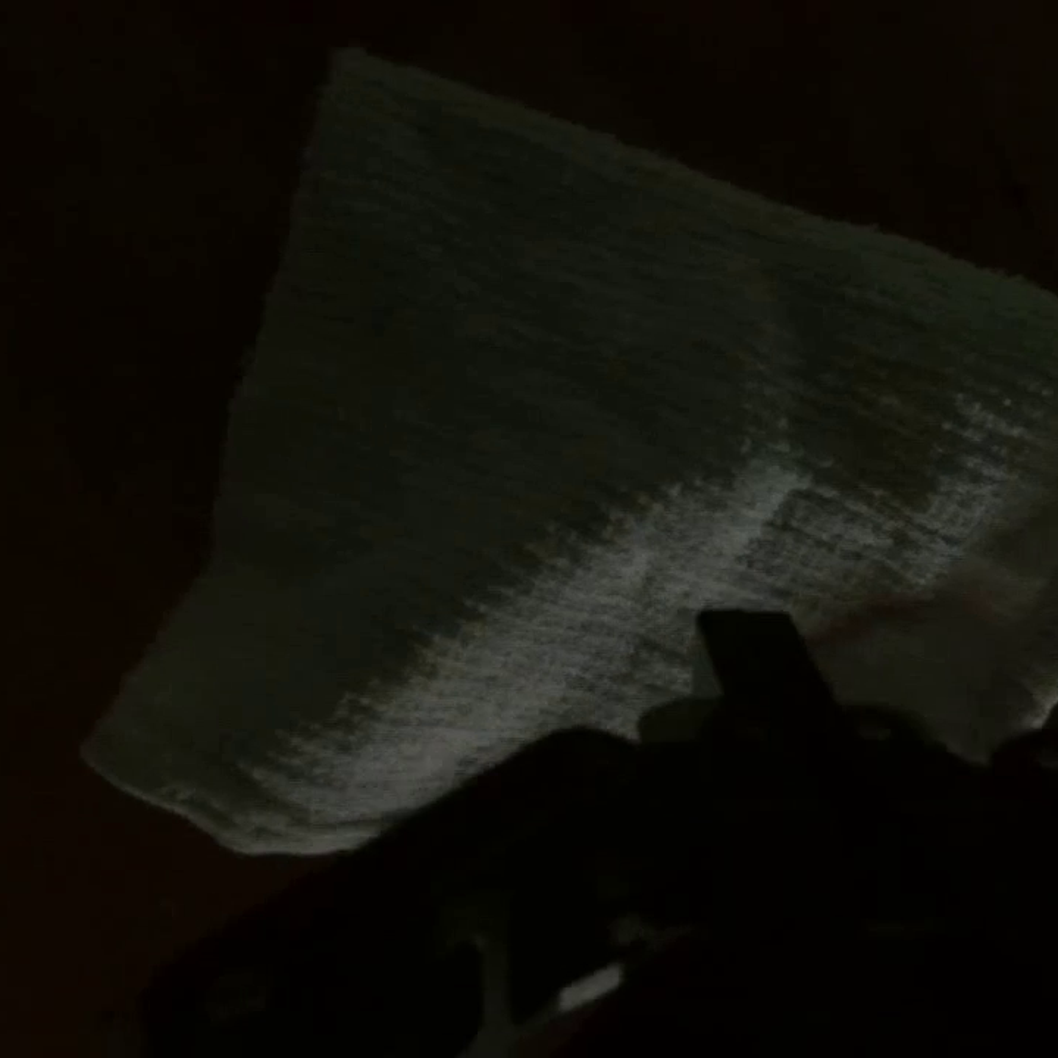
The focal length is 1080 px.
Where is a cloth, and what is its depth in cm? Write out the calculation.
Position in the image: (637, 398)
Opposite edges: (229, 426), (1051, 705)
Size in pixels = √((1051 − 229)² + (705 − 426)²) = 868 px
True size ≈ 19.7 cm
Distance = focal length × true size / size in pixels = 1080 × 19.7 / 868 = 24.5 cm
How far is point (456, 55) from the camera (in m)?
0.249
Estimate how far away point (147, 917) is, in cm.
28.5
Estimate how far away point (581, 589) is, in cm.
22.7
